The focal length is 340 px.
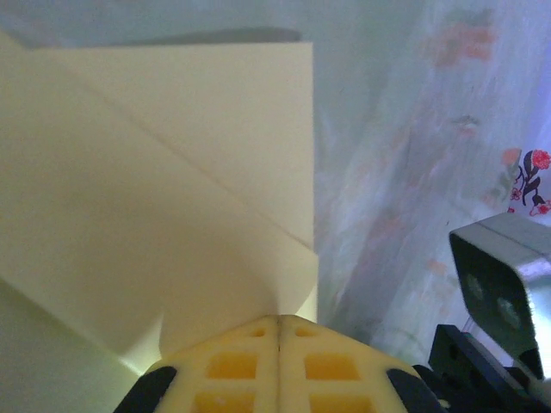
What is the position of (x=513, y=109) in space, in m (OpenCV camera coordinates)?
(0.249, -0.101, 0.350)

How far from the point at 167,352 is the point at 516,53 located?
1.198 ft

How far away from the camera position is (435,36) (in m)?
0.148

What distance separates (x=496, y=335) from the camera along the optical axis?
0.403 feet

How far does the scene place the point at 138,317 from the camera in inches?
2.60

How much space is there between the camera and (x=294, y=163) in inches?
3.64

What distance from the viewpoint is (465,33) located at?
17.8 cm

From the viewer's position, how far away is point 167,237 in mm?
67

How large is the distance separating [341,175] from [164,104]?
0.222 feet

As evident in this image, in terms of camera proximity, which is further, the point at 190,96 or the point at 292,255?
the point at 292,255

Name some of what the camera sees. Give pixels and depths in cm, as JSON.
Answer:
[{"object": "paper", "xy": [155, 215], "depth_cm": 6.4}]

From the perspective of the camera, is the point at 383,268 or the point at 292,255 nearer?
the point at 292,255

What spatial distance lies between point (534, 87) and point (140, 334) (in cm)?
54.3

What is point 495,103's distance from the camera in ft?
0.897

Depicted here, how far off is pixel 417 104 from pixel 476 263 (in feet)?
0.241

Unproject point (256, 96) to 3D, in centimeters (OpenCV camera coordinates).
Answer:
(-0.4, -2.5, 7.7)

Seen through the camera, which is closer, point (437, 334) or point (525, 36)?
point (437, 334)

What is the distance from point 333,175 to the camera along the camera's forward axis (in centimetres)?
10.9
